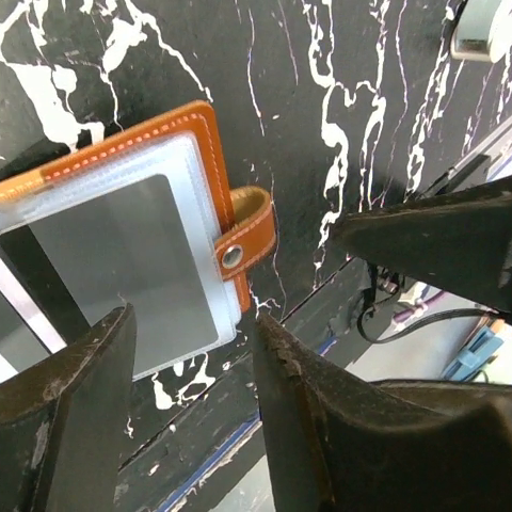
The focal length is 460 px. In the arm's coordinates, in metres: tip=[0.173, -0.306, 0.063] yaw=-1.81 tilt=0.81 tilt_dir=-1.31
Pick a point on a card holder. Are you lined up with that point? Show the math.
Card holder: pixel (120, 226)
Where the gripper would land if lowered straight down: (143, 284)
Offset right in the picture ≈ -0.007 m
Offset up in the picture ≈ 0.025 m
Picture right, in the arm's axes = (cos(yaw), sin(yaw)) = (cos(-1.81), sin(-1.81)) = (-0.237, -0.972)
Picture up, in the arm's axes = (-sin(yaw), cos(yaw)) = (0.972, -0.237)
Move = offset right × picture right + offset up × picture up = -0.007 × (-0.237, -0.972) + 0.025 × (0.972, -0.237) = (0.026, 0.001) m
New position = tip + move = (0.173, -0.306) + (0.026, 0.001) = (0.199, -0.305) m
Length of the move = √(0.026² + 0.001²) = 0.026 m
Lined up (within 0.02 m)? 0.026 ≥ 0.02, so no
